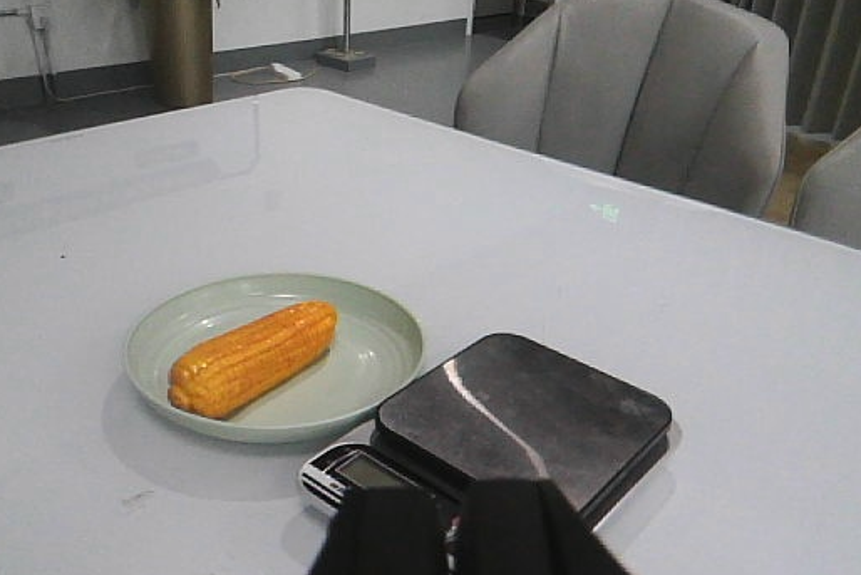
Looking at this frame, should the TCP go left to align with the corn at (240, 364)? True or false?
true
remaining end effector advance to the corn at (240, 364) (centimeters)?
36.5 centimeters
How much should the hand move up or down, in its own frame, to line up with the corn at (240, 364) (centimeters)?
13.2 centimeters down
